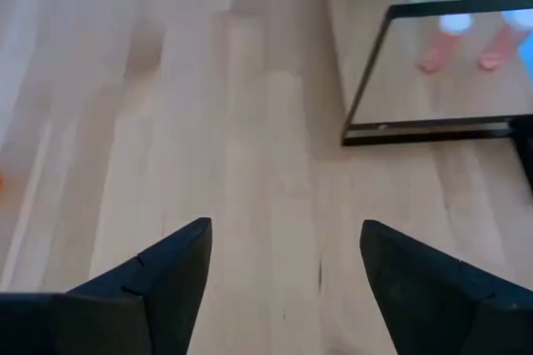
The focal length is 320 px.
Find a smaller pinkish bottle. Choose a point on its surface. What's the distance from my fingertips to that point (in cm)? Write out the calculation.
Where the fingertips would meet: pixel (288, 236), depth ≈ 11.0 cm
Smaller pinkish bottle: pixel (454, 24), depth ≈ 29.0 cm
Forward = object depth - fingertip depth = 29.0 - 11.0 = 18.0 cm
Right of the fingertips ≈ 17.0 cm
Down from the fingertips ≈ -16.3 cm
Distance = √(forward² + right² + down²) = √(18.0² + 17.0² + (-16.3)²) = 29.6 cm
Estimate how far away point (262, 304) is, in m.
0.311
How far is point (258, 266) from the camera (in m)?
0.324
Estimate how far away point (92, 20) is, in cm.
46.6
